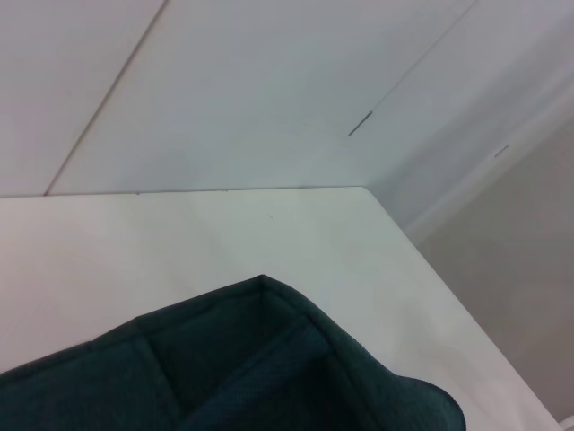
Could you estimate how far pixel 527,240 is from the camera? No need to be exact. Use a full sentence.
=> From the viewpoint of this photo, pixel 527,240 is 156 centimetres away.
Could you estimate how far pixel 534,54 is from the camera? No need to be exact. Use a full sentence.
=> From the viewpoint of this photo, pixel 534,54 is 84 centimetres away.
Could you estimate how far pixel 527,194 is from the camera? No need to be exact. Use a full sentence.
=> From the viewpoint of this photo, pixel 527,194 is 154 centimetres away.
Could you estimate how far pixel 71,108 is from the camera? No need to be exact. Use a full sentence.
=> From the viewpoint of this photo, pixel 71,108 is 38 centimetres away.
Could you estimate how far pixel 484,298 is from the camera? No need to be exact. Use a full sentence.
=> From the viewpoint of this photo, pixel 484,298 is 165 centimetres away.
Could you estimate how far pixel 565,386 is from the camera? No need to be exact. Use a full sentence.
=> From the viewpoint of this photo, pixel 565,386 is 158 centimetres away.
